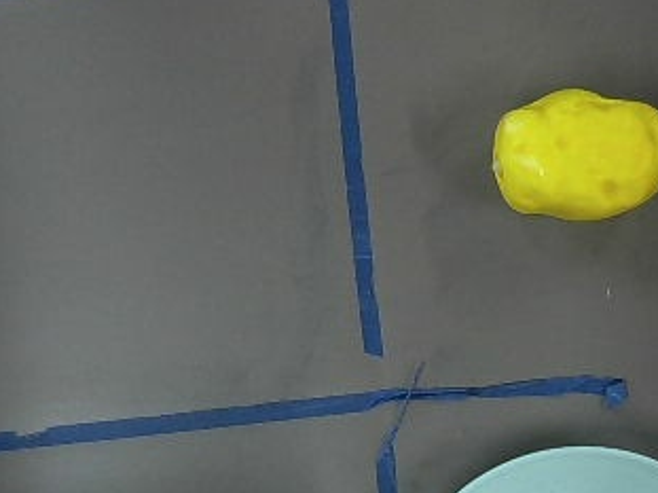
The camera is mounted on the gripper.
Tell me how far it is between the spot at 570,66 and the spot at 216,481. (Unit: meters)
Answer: Roughly 0.289 meters.
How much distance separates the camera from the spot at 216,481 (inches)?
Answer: 20.5 inches or so.
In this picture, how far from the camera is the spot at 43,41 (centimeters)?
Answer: Roughly 53.0 centimeters.
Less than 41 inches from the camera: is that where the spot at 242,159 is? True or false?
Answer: True
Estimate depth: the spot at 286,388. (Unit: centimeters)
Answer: About 52.0 centimeters.
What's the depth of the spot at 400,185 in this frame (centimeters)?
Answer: 52.2 centimeters or so.
